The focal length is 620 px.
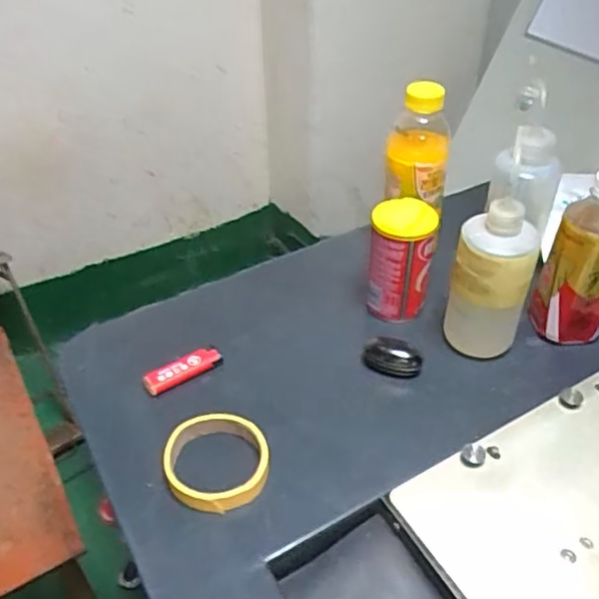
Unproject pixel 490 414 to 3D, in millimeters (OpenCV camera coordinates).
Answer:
(176, 106, 575)

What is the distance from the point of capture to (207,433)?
578 mm

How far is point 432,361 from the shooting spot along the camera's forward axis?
0.64 meters

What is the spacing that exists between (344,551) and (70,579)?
739 millimetres

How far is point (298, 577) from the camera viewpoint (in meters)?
0.51

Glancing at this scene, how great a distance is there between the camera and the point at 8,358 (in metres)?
1.12

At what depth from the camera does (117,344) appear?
675 millimetres

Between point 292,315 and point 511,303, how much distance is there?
234 millimetres

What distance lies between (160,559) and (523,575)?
278 mm

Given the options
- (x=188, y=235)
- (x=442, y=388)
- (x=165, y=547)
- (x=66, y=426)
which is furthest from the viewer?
(x=188, y=235)

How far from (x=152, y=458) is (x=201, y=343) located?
14.6 cm

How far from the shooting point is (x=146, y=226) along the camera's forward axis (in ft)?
6.00

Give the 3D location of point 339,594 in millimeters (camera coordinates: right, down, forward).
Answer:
(31, 234, 494)

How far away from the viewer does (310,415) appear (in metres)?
0.60

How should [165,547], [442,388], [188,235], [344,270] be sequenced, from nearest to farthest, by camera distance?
[165,547], [442,388], [344,270], [188,235]

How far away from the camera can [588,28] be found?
35.23 inches

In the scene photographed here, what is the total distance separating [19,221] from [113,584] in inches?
37.00

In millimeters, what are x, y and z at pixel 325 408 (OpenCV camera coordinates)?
(25, 105, 602)

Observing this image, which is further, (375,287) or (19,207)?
(19,207)

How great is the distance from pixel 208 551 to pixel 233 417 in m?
0.12

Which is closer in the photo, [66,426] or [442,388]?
[442,388]

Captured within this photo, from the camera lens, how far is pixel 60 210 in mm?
1683

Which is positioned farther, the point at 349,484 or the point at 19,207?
the point at 19,207
